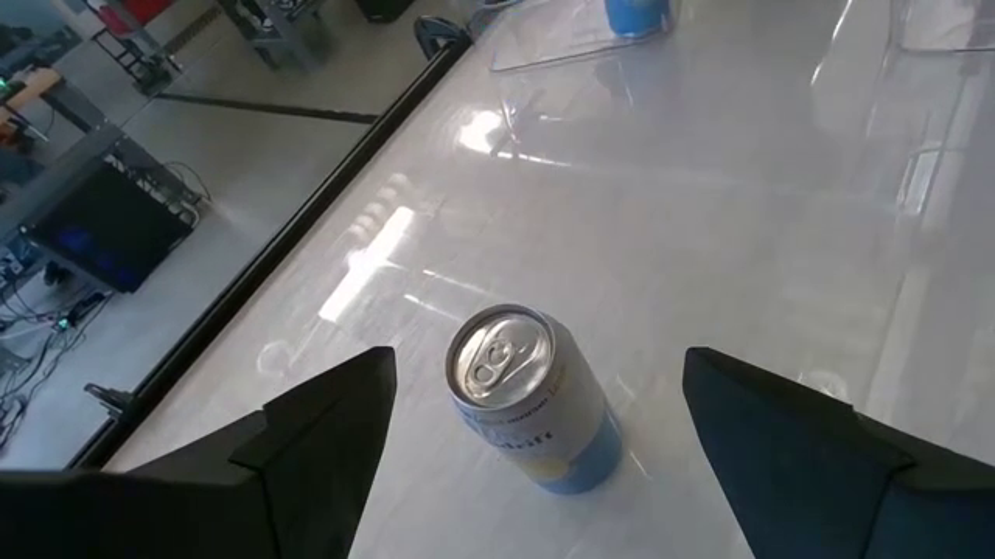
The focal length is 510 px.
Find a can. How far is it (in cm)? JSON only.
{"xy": [530, 401], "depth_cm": 21.3}
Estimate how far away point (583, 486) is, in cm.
28.6
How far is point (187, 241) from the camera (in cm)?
249.2
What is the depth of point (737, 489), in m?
0.088
